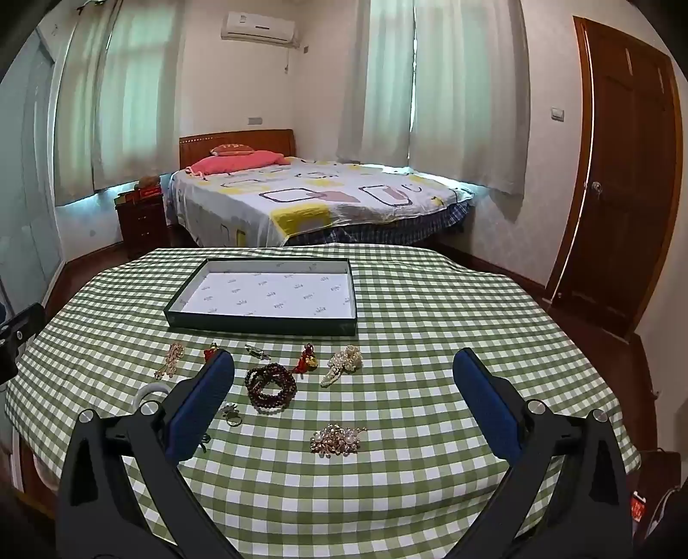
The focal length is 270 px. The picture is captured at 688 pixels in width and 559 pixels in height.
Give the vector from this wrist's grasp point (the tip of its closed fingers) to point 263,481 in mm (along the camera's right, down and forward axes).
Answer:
(-82, 167, 68)

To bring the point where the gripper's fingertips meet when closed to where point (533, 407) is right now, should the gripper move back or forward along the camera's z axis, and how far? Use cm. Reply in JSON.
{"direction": "back", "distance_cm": 6.8}

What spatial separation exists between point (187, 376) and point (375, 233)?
2.987 feet

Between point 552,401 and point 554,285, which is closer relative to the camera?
point 552,401

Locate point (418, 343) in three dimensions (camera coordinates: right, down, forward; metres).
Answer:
(0.116, 0.104, 0.396)

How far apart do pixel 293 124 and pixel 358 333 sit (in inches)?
122.01

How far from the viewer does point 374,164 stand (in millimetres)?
2017

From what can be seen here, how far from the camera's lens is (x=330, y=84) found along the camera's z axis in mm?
2168

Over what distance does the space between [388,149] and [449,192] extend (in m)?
0.679

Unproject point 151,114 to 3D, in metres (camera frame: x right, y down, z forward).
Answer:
(-1.784, -1.503, 1.601)

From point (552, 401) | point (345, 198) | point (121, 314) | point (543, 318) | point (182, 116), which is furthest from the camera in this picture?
point (182, 116)

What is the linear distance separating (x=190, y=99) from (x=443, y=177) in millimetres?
2478

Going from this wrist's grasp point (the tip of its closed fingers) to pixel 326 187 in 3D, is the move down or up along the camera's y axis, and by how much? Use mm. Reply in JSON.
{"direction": "up", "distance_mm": 452}

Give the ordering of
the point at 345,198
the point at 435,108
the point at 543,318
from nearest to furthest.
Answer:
the point at 543,318 < the point at 345,198 < the point at 435,108

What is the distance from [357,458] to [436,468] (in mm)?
87

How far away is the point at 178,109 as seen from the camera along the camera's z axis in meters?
1.736

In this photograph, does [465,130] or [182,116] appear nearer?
[465,130]

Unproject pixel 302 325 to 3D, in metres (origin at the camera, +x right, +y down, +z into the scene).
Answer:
(-0.063, 0.072, 0.393)

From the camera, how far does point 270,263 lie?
56.6 cm

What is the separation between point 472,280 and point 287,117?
300.4cm

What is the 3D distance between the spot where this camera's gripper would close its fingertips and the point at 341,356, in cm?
24.5

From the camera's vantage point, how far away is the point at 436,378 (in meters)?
0.332

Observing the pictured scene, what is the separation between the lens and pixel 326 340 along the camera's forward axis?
0.396 m

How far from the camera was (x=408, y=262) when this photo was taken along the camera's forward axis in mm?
698

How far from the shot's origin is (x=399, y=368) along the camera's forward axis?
350mm

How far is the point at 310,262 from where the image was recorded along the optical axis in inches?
22.41

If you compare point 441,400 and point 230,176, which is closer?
point 441,400
